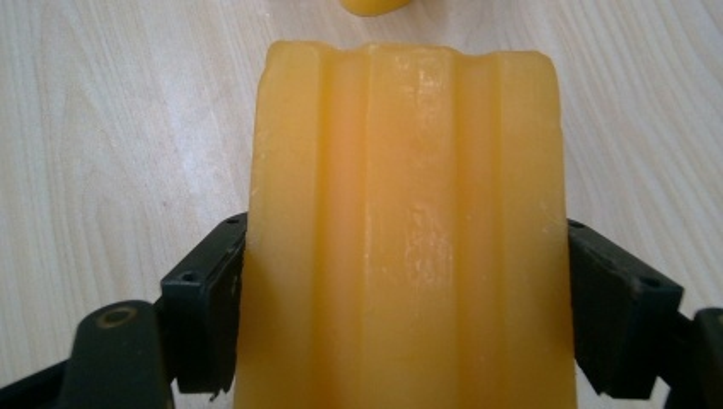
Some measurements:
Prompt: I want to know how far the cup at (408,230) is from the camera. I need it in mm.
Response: Roughly 76 mm from the viewpoint.

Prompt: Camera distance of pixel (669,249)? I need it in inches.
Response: Close to 6.3 in.

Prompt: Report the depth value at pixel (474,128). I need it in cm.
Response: It's about 8.2 cm away.

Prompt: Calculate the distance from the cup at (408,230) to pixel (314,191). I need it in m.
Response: Estimated: 0.021 m.

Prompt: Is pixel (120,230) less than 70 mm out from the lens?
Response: No.

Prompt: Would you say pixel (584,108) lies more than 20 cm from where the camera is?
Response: No.

